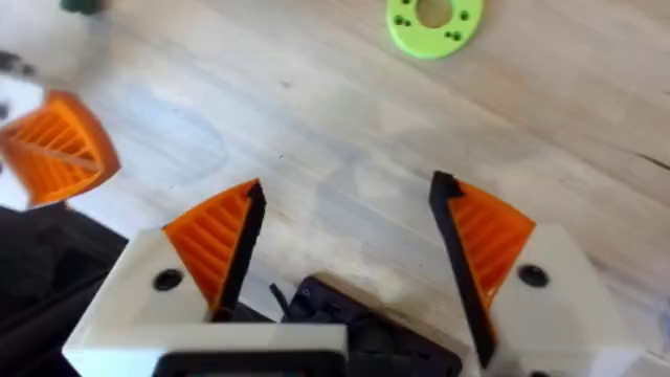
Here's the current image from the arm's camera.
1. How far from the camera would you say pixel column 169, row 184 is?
about 17.2 inches
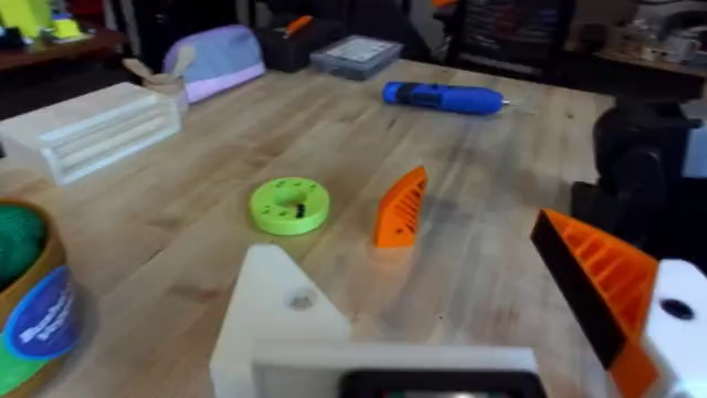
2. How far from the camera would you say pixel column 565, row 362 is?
about 12.8 inches
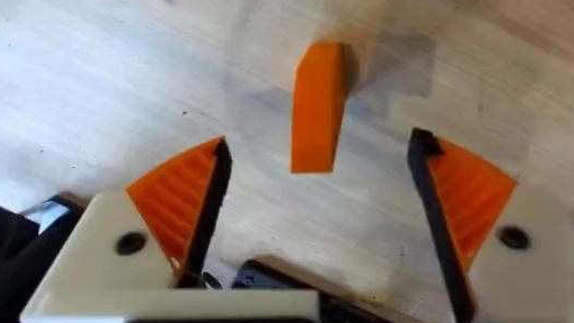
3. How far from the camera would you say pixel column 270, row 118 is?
about 10.9 inches
